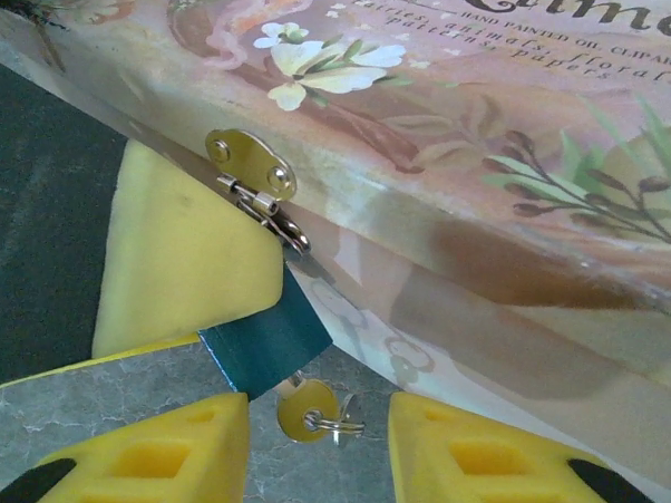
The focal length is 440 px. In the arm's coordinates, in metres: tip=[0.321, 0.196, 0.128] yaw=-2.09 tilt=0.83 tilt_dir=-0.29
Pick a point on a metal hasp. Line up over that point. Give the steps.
Metal hasp: at (255, 175)
Where the gripper would land: (380, 409)
Error right in the picture: about -0.009 m
Error up in the picture: about 0.048 m
Picture right, in the arm's axes = (cos(yaw), sin(yaw)) = (cos(-2.09), sin(-2.09)) = (-0.496, -0.868)
Picture up, in the arm's axes = (-sin(yaw), cos(yaw)) = (0.868, -0.496)
Move = error right * picture right + error up * picture up = -0.009 * (-0.496, -0.868) + 0.048 * (0.868, -0.496) = (0.046, -0.016) m
Goal = tip + move = (0.321, 0.196) + (0.046, -0.016) = (0.367, 0.180) m
Length of the move = sqrt(0.046^2 + (-0.016)^2) = 0.049 m
Lined up before moving (within 0.02 m)? 0.049 >= 0.02, so no
